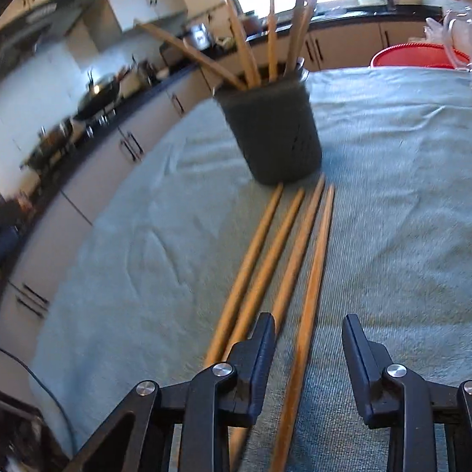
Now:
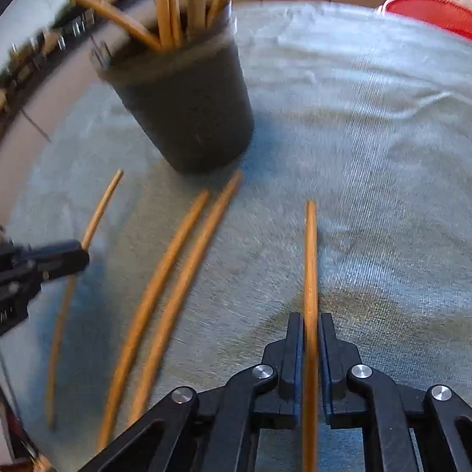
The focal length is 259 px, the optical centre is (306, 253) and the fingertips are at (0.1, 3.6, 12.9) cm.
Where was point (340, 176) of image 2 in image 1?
[394, 166]
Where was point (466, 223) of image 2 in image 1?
out of view
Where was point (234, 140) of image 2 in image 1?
[315, 154]
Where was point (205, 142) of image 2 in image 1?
[290, 156]
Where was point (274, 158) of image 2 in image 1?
[345, 164]
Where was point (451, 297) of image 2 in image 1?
out of view
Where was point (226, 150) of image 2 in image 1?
[311, 161]
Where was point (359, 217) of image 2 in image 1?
[417, 184]
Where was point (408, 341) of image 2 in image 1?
out of view
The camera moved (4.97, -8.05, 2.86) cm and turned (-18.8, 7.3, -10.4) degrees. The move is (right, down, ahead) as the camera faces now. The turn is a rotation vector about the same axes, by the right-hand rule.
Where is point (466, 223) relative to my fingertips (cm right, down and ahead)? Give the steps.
Same point in image 1: out of view, so can't triangulate
Depth ≈ 14.2 cm
Right of the camera ≈ 10.3 cm
Down from the camera ≈ -2.0 cm
Offset = (right, down, depth) - fingertips = (10.3, -2.0, 14.2) - (0.1, 3.6, 12.9) = (10.2, -5.6, 1.3) cm
Between the fingers? no
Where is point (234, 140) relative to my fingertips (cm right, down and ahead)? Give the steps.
Same point in image 1: (315, 154)
Lens distortion: significant, but it mostly cancels in the depth
With the camera's turn undone = (315, 154) rotated by (18.8, -7.3, 10.4) degrees = (311, 39)
Disparity in y = 39 - 140 = -101 px
Pixels from centre = 39 - 253 = -214 px
Depth = (focal length × move down - pixels from centre × move ahead) / disparity = (259 × (-8.05) - (-214) × 2.86) / (-101) = (-2084.95 - (-612.04)) / (-101) = -1472.91 / (-101) = 14.6 cm
Right of the camera ≈ -4.5 cm
Down from the camera ≈ -7.1 cm
Offset = (right, down, depth) - fingertips = (-4.5, -7.1, 14.6) - (0.1, 3.6, 12.9) = (-4.6, -10.7, 1.7) cm
Between the fingers? no
